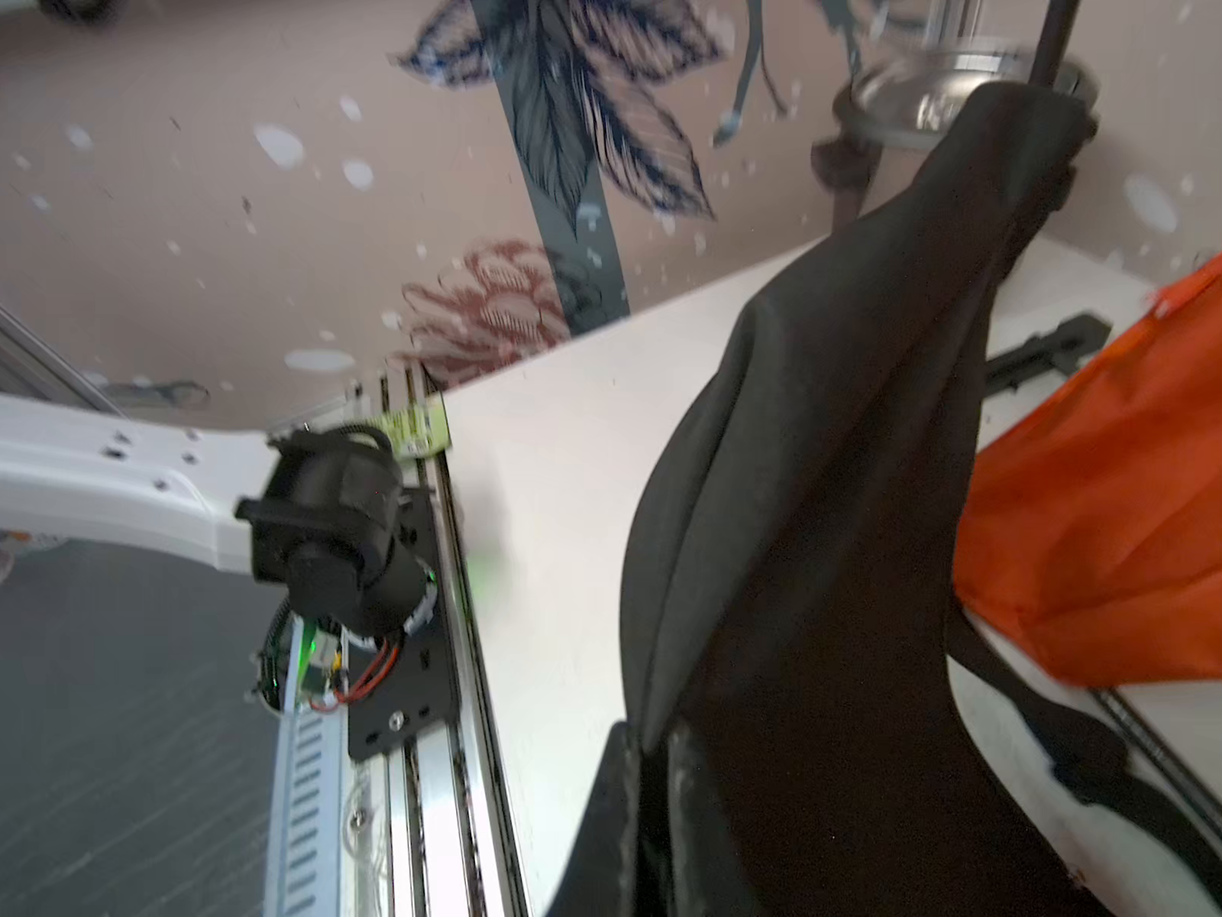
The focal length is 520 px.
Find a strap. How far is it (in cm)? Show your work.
Position in the image: (1087, 753)
Endpoints: (1072, 794), (1124, 740)
Apparent size = √((1124 - 1072)² + (794 - 740)²) = 75 px
Physical size ≈ 4.0 cm
Distance from the camera = focal length · physical size / apparent size = 520 · 4.0 / 75 = 27.7 cm
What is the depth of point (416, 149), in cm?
49.9
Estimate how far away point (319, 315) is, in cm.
55.1
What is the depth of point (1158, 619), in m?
0.22
